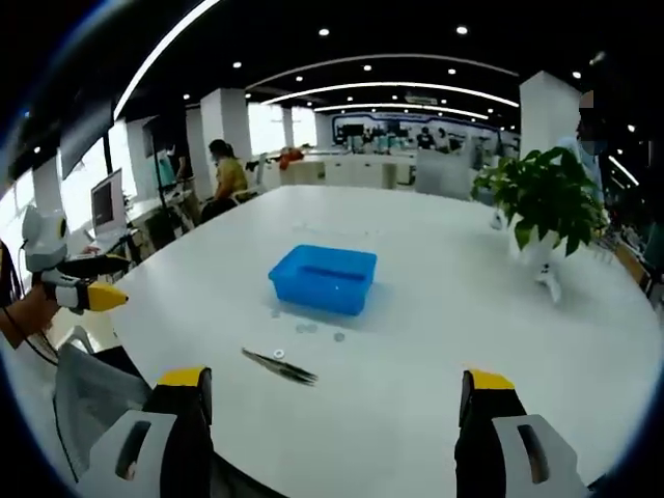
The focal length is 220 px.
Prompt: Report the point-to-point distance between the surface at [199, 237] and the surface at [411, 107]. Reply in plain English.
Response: distance from the surface at [199, 237] to the surface at [411, 107] is roughly 5891 millimeters

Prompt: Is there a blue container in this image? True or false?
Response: true

